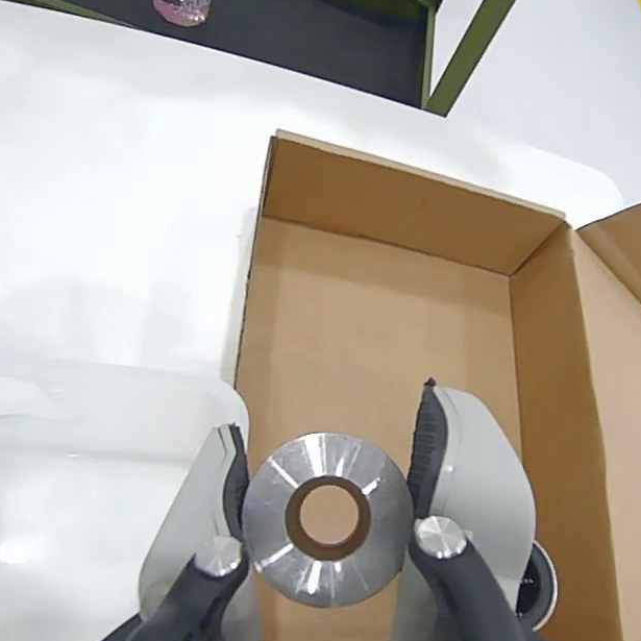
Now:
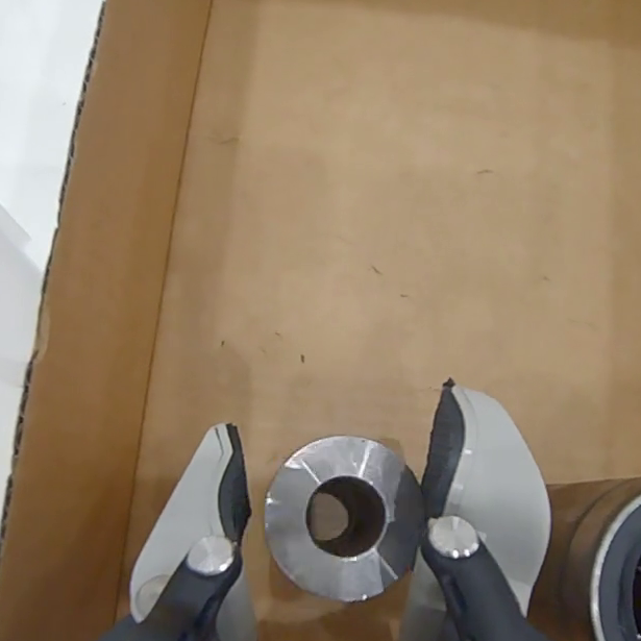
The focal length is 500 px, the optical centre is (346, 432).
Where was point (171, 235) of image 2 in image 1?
hidden
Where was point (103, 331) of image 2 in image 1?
hidden
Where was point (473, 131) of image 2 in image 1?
[395, 352]
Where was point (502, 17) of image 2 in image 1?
[409, 289]
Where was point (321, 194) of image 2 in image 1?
[316, 383]
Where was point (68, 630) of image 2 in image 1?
hidden
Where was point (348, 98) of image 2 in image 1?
[329, 330]
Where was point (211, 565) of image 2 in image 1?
on the gripper
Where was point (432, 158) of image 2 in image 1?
[374, 366]
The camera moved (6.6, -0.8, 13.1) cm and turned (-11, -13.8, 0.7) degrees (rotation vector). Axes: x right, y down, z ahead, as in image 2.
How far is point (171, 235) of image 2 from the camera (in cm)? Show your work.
Same point in image 1: hidden, so can't triangulate
Depth by eye: about 17.1 cm
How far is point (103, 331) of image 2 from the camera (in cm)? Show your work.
Same point in image 1: hidden, so can't triangulate
Depth by eye: about 13.1 cm
